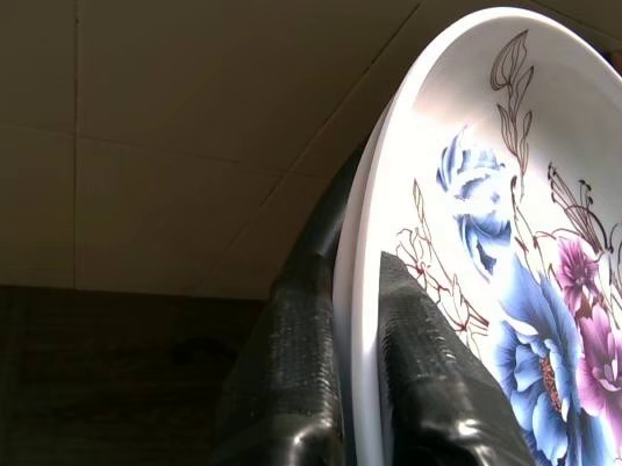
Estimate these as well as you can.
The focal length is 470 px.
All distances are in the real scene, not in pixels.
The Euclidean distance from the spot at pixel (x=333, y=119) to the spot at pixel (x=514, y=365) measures ten inches.
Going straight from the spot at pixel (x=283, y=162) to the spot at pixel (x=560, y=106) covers eleven inches.
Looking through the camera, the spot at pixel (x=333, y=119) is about fourteen inches away.
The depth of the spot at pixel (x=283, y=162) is sixteen inches.
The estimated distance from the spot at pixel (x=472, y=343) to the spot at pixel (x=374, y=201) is three inches.
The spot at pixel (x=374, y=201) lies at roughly three inches from the camera.
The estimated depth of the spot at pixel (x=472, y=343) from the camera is five inches.
